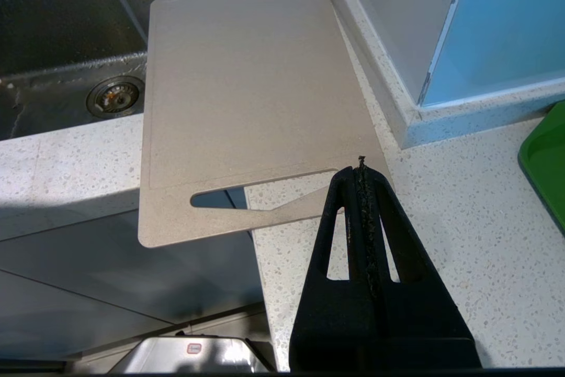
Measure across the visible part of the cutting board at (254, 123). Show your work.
Real span ≈ 24.9 cm
Edges: (144, 123), (372, 123)
Span in pixels = 372 − 144 = 228 px
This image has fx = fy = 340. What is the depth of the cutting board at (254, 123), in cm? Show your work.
Distance = focal length × real span ÷ span in pixels = 340 × 24.9 ÷ 228 = 37.1 cm
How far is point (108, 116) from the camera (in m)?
0.663
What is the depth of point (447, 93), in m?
0.315
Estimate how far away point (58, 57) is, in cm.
69.8
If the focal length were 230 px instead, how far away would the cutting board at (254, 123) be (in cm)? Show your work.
Distance = focal length × real span ÷ span in pixels = 230 × 24.9 ÷ 228 = 25.1 cm
